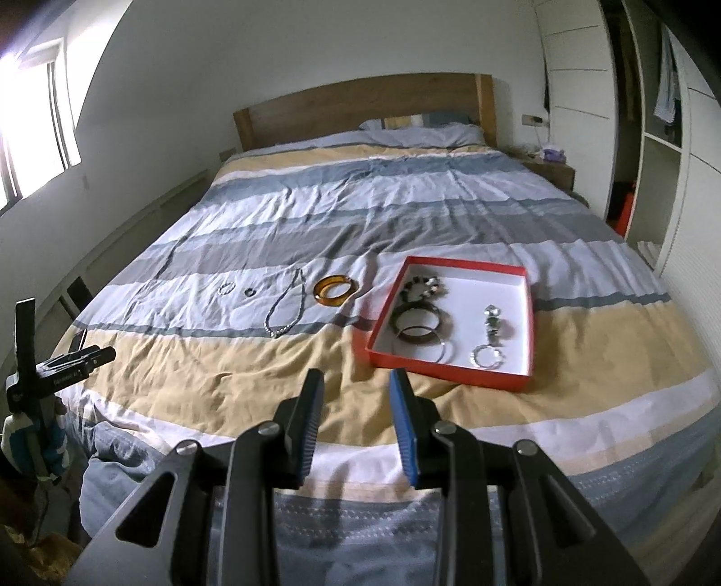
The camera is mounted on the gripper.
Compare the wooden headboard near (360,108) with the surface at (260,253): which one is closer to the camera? surface at (260,253)
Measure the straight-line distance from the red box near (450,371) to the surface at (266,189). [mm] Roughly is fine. 1134
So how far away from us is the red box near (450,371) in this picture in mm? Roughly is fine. 298
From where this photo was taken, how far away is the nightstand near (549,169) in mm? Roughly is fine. 1304
